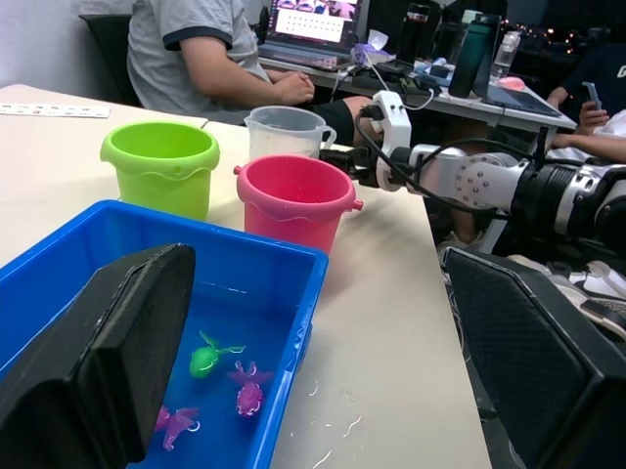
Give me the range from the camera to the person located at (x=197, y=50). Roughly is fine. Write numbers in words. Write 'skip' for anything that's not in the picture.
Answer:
Thirty-four inches.
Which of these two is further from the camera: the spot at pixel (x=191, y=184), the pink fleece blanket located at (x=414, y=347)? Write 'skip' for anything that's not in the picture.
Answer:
skip
